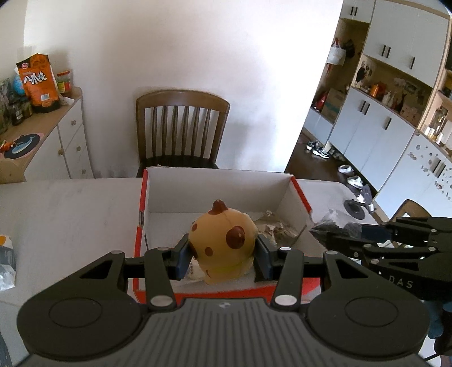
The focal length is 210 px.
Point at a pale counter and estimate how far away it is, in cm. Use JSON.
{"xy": [70, 214], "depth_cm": 34.5}
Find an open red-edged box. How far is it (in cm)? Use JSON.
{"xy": [285, 186], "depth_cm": 41.3}
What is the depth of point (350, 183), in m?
2.084
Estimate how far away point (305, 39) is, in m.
0.859
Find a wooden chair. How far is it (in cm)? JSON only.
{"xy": [182, 130], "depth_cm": 105.7}
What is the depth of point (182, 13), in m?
0.670
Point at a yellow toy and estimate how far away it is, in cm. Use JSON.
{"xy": [223, 240], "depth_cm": 11.4}
